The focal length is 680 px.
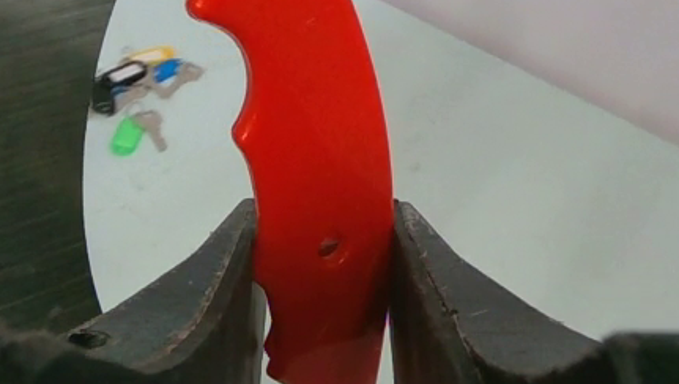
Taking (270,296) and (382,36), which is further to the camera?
(382,36)

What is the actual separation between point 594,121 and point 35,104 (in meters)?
0.631

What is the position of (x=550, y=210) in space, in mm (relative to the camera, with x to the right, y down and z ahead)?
(178, 14, 578)

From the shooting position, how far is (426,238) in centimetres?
11.8

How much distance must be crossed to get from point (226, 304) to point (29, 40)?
1.91 inches

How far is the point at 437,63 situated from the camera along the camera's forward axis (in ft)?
2.299

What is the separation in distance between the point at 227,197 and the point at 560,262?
0.892 ft

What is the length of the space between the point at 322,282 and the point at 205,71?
575 millimetres

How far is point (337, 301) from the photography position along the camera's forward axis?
0.404ft

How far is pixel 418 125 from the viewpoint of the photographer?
635mm

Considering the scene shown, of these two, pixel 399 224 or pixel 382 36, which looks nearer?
pixel 399 224

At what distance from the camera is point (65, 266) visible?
11.5cm

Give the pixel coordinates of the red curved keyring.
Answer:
(315,134)

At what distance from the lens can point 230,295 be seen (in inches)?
3.70

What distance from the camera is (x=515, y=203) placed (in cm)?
58.1

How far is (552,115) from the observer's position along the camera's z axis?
0.658m

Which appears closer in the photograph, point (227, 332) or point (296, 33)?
point (227, 332)

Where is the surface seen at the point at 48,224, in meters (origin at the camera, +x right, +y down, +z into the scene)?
(-0.048, 0.005, 0.111)
